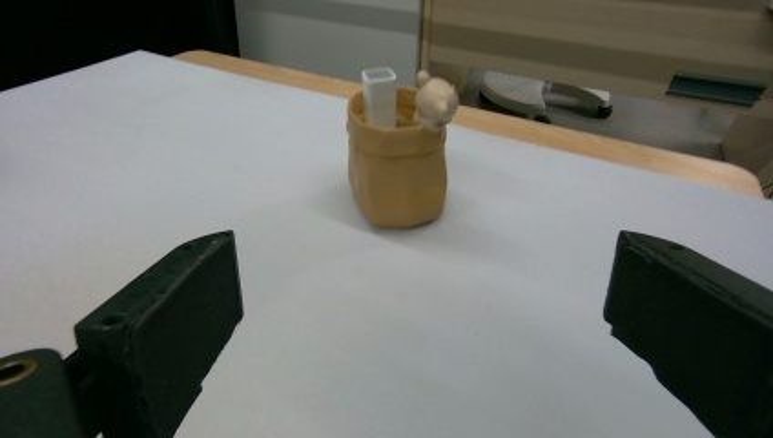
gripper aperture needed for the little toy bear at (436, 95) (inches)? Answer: roughly 1.0 inches
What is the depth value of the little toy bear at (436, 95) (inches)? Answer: roughly 9.3 inches
